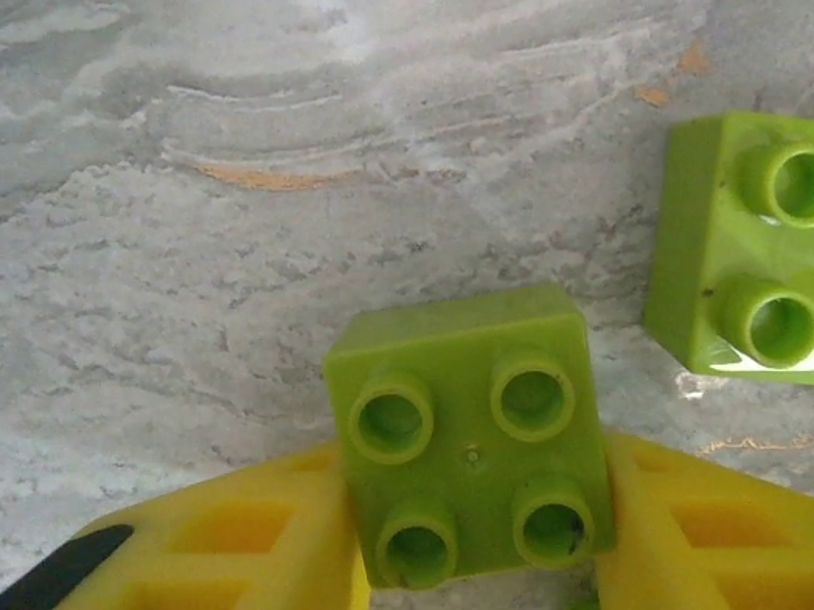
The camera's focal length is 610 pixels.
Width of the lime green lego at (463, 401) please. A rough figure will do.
Just about 3 cm.
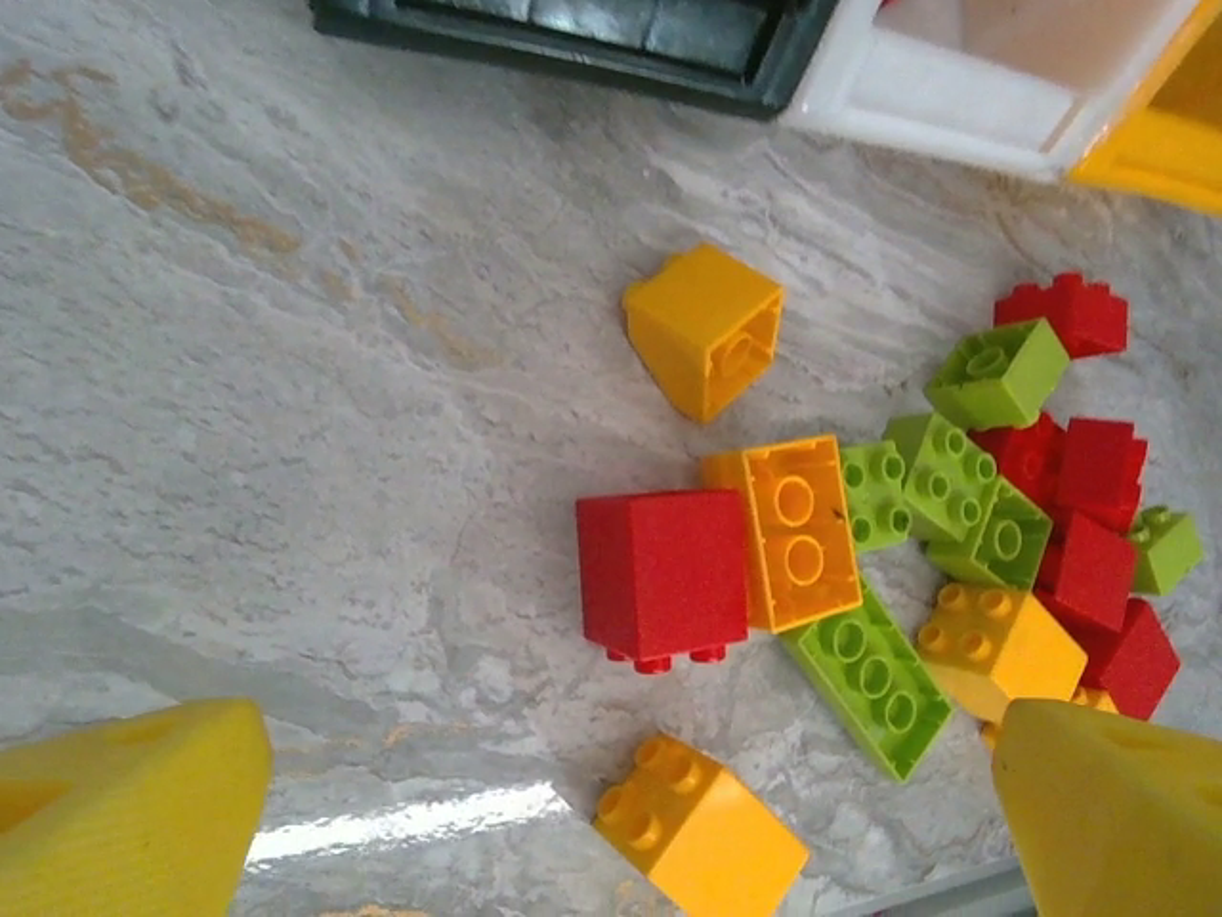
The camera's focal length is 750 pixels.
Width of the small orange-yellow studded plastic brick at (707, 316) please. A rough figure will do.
Just about 4 cm.
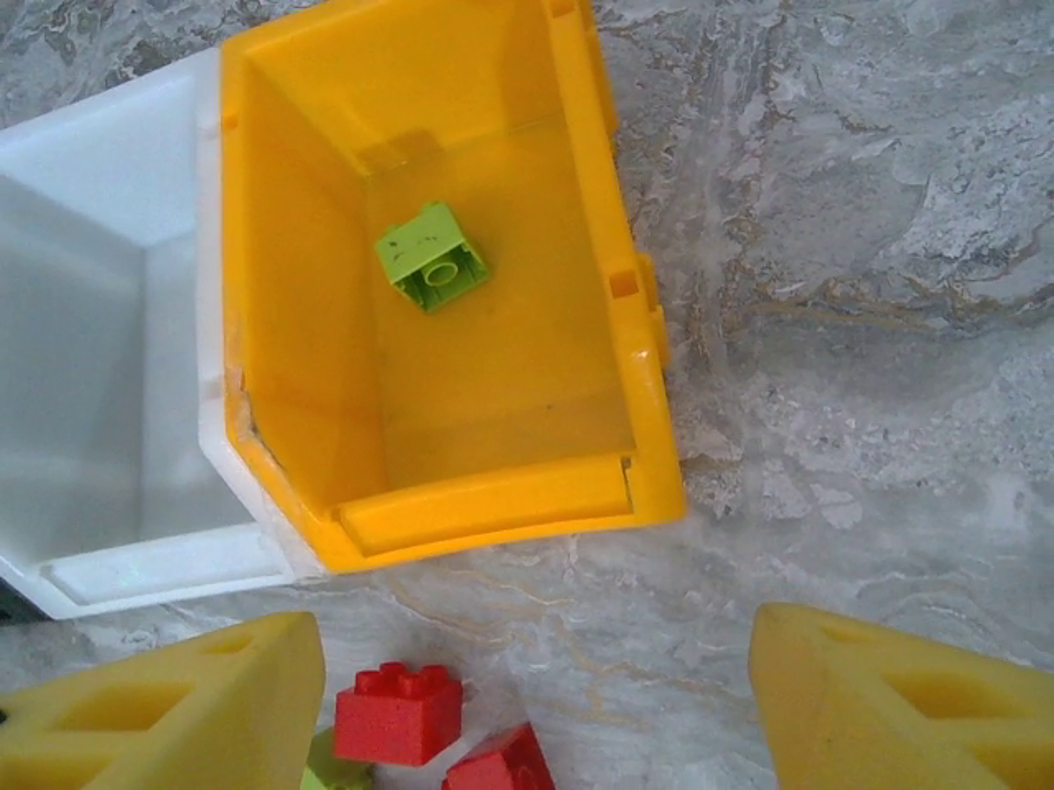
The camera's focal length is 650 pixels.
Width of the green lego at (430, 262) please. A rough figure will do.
Just about 3 cm.
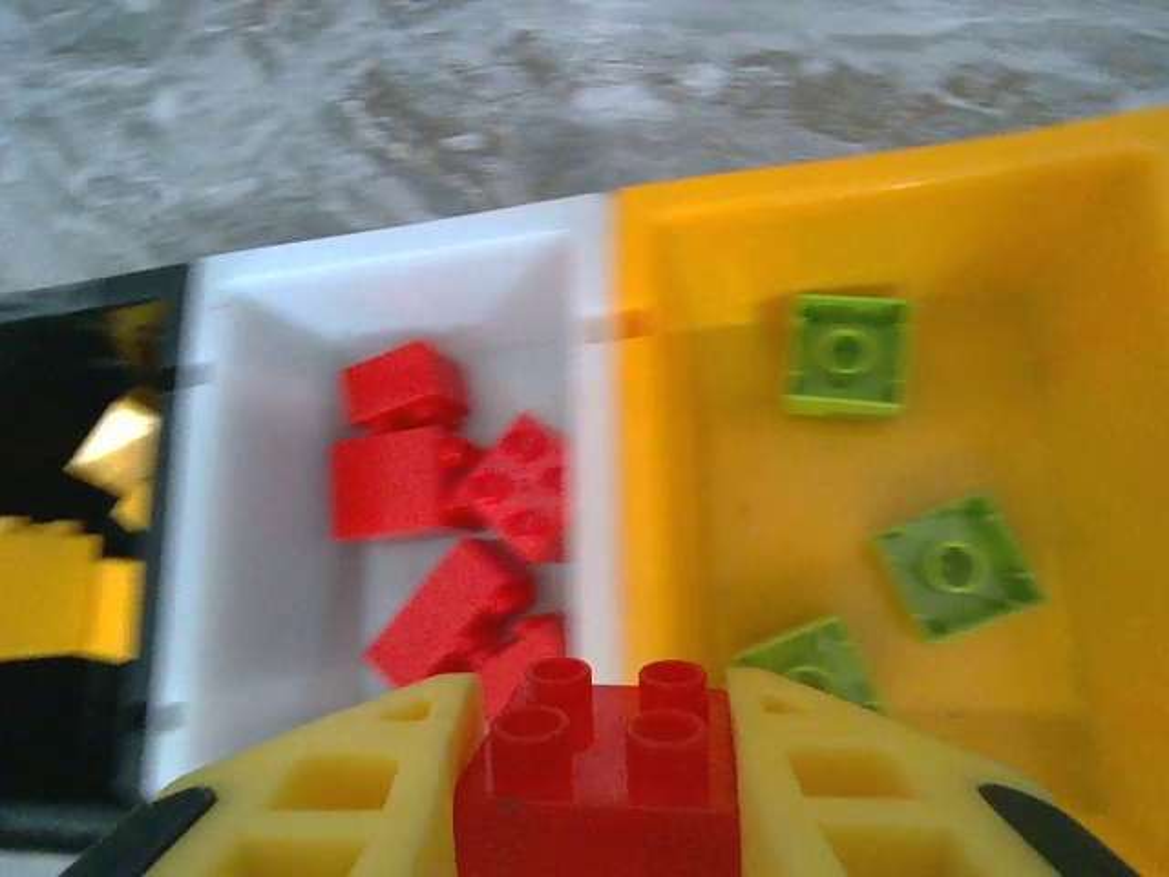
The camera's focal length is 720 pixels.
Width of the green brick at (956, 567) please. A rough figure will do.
Just about 3 cm.
